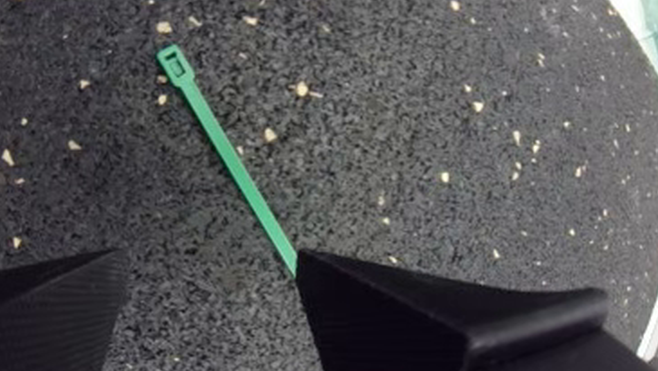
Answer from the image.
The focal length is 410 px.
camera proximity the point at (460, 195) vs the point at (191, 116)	point at (191, 116)
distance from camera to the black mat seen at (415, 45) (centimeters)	17.3
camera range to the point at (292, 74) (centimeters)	15.3
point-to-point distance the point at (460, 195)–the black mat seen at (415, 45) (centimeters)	7.0
